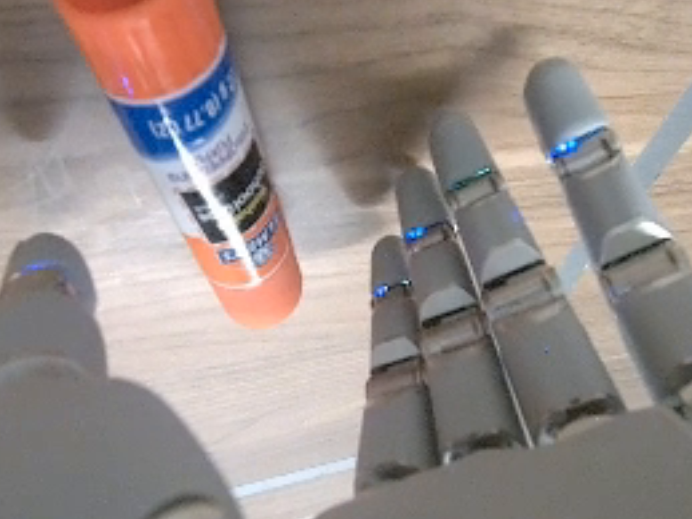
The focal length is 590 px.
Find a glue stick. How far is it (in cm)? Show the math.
Pixel: (191, 121)
Opposite edges: (132, 148), (249, 110)
Size in pixels = √((249 - 132)² + (148 - 110)²) = 123 px
Actual size ≈ 2.6 cm
Distance = focal length · actual size / size in pixels = 590 · 2.6 / 123 = 12.5 cm
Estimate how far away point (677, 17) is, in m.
0.17
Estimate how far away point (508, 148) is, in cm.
19.4
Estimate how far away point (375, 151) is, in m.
0.18
